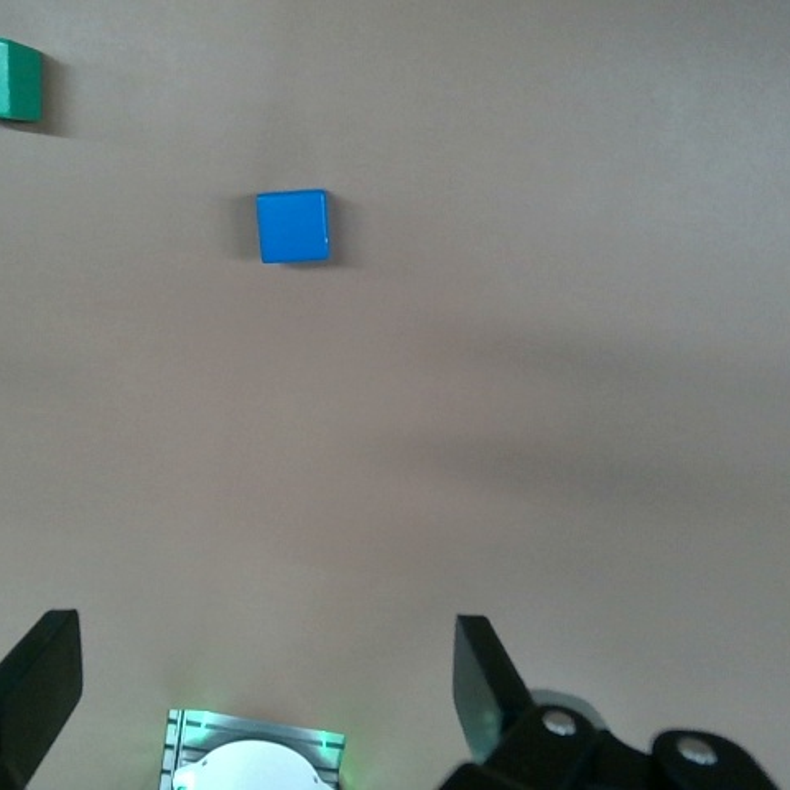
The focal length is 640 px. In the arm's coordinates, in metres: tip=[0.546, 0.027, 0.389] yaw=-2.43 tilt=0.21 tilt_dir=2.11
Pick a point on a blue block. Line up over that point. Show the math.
Blue block: pixel (293, 226)
Where the gripper would land: (315, 319)
Error right in the picture ≈ -0.014 m
Error up in the picture ≈ 0.079 m
Picture right, in the arm's axes = (cos(yaw), sin(yaw)) = (cos(-2.43), sin(-2.43)) = (-0.757, -0.653)
Picture up, in the arm's axes = (-sin(yaw), cos(yaw)) = (0.653, -0.757)
Move = error right × picture right + error up × picture up = -0.014 × (-0.757, -0.653) + 0.079 × (0.653, -0.757) = (0.062, -0.051) m
New position = tip + move = (0.546, 0.027) + (0.062, -0.051) = (0.608, -0.024) m
Length of the move = √(0.062² + (-0.051)²) = 0.080 m
Already lined up (within 0.02 m)? 0.080 ≥ 0.02, so no
